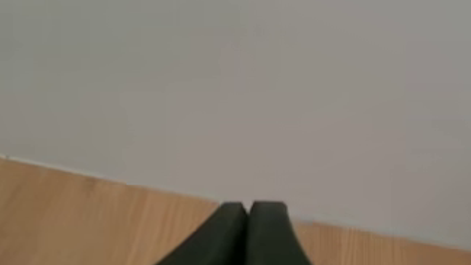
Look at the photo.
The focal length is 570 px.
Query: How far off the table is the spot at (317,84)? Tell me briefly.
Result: Its height is 12.9 cm.
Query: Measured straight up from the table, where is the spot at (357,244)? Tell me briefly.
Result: It's 0.0 cm up.
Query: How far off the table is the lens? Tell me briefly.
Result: It's 33.5 cm up.
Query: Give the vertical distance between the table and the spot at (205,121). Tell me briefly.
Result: Its height is 7.6 cm.
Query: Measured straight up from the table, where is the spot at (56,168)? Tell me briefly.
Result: Its height is 0.0 cm.
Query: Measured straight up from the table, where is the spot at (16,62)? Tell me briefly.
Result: It's 9.2 cm up.
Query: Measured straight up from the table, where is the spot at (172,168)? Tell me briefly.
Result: It's 2.4 cm up.
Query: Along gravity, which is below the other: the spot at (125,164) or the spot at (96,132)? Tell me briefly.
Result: The spot at (125,164) is lower.
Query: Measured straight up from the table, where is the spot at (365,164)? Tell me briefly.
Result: Its height is 6.6 cm.
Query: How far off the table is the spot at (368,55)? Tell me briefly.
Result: Its height is 16.1 cm.
